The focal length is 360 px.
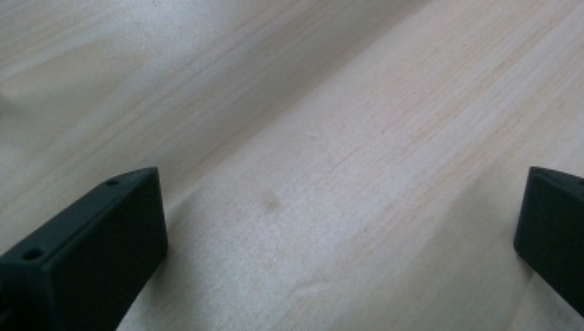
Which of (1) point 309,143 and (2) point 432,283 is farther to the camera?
(1) point 309,143

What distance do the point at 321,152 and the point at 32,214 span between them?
4.26 inches

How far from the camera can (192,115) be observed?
15.7cm

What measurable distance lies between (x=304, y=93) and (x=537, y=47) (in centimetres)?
11.8

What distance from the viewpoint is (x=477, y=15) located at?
7.17 inches

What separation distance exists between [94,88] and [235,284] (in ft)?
0.363

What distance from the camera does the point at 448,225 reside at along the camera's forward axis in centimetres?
13.2

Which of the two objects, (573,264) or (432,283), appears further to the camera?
(432,283)

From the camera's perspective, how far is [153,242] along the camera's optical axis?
0.091m

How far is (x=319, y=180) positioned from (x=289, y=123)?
0.029 m

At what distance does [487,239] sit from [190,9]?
0.174 m

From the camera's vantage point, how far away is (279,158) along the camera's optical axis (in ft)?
0.480

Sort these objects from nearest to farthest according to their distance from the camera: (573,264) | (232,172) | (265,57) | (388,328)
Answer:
(573,264) < (388,328) < (232,172) < (265,57)

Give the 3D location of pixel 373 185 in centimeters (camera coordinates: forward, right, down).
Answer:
(14.0, 3.1, 0.8)

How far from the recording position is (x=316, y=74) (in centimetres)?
16.6

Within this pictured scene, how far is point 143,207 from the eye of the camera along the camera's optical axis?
3.38 inches

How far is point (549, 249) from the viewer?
8.6 centimetres

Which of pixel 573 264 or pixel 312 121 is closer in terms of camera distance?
pixel 573 264

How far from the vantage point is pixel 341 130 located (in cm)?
15.2

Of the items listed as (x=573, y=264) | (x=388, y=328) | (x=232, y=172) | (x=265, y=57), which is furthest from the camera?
(x=265, y=57)

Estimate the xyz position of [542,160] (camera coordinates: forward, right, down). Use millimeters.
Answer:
(143, 101, -2)

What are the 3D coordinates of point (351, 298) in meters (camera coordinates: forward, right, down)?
(0.121, 0.020, 0.044)

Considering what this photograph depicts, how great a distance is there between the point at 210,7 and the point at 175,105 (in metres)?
0.063
